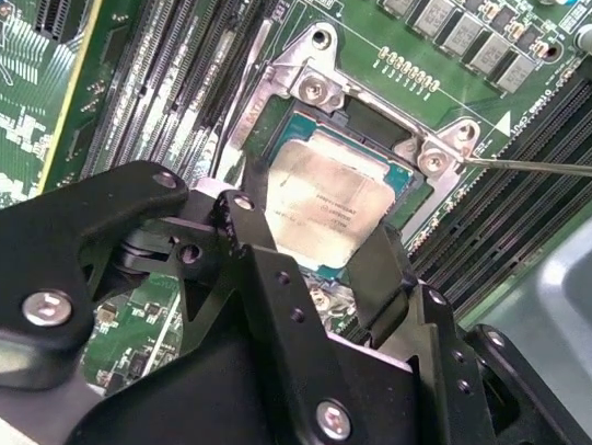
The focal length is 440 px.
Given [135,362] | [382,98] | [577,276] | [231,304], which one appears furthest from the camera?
[135,362]

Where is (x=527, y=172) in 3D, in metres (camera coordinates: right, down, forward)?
(0.081, -0.017, 0.151)

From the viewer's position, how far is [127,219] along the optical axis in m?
0.091

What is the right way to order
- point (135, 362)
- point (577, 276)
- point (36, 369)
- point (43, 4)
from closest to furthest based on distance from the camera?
1. point (36, 369)
2. point (43, 4)
3. point (577, 276)
4. point (135, 362)

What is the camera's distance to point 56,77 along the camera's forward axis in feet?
0.442

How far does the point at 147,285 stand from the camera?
0.179 metres

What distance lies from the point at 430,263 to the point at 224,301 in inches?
4.09

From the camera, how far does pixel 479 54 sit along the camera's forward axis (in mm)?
127

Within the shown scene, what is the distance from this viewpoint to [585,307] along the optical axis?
0.505ft

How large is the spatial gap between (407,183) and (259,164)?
0.051 metres

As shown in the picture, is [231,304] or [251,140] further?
[251,140]

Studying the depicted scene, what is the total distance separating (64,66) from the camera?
13.3 cm

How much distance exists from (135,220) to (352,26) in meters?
0.084

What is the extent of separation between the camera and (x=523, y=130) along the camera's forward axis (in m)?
0.145

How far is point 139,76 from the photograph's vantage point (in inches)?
5.24

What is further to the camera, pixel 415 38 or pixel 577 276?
pixel 577 276

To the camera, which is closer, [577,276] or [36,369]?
[36,369]

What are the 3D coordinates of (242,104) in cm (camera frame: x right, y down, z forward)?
(-1.7, -3.7, 13.9)

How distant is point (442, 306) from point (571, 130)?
77 mm

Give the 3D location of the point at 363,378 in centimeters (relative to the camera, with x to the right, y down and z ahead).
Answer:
(1.3, 3.0, 8.3)

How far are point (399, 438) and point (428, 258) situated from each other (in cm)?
10.4

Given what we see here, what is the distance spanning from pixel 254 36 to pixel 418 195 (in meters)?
0.077

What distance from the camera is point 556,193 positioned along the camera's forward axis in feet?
0.509
